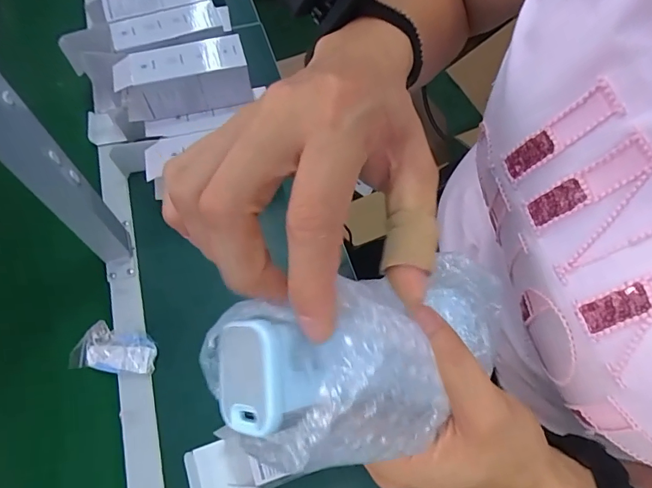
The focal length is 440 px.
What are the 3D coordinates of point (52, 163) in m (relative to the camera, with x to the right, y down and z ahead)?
(-0.285, -0.084, 0.455)

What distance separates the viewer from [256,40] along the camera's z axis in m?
0.918

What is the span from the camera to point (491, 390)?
0.195 m

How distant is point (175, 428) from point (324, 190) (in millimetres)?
536

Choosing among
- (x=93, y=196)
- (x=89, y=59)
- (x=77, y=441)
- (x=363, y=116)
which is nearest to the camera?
(x=363, y=116)

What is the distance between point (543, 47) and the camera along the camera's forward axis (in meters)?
0.200

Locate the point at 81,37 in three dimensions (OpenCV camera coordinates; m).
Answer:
(-0.347, -0.292, 0.619)

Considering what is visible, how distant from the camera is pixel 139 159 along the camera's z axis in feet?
2.184

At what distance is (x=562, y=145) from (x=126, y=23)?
2.154ft

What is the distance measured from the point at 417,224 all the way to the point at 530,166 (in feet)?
0.242

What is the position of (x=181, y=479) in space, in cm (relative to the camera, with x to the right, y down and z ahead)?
(-17.9, 29.2, 54.2)

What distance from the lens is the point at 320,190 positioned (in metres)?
0.139

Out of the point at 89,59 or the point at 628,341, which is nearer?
the point at 628,341

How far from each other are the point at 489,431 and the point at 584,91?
0.489 feet

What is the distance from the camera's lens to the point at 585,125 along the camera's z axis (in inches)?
7.09

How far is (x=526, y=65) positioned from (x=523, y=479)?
19.4 centimetres

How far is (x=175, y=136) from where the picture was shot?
2.087 ft

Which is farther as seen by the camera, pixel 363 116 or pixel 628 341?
pixel 628 341

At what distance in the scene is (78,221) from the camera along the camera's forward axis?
0.538 meters

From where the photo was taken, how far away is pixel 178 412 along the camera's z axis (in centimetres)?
58.0

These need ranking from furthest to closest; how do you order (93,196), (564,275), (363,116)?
1. (93,196)
2. (564,275)
3. (363,116)

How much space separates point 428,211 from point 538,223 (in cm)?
6.4

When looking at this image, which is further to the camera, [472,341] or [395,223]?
[472,341]
